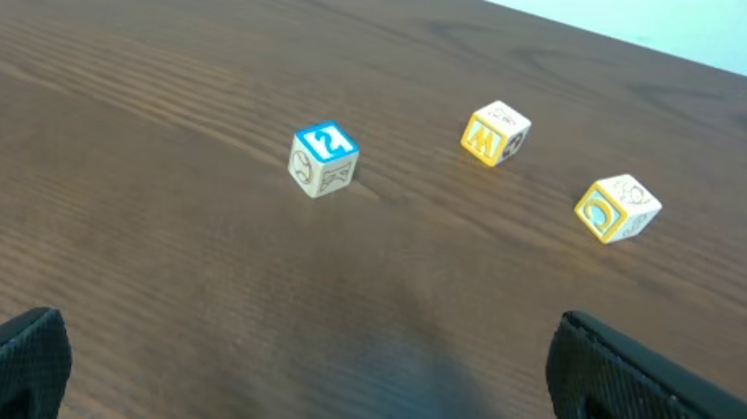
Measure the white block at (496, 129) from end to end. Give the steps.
Actual span ≈ 4.1 cm
Opposite edges: (478, 158), (511, 108)
Apparent span = √((511 - 478)² + (158 - 108)²) = 60 px
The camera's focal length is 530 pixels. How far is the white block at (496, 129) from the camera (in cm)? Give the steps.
Distance = focal length × actual span / apparent span = 530 × 4.1 / 60 = 36.2 cm
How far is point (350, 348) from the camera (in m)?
0.25
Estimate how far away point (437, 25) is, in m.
0.51
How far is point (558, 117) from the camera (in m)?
0.43
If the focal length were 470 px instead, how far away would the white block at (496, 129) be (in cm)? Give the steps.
Distance = focal length × actual span / apparent span = 470 × 4.1 / 60 = 32.1 cm
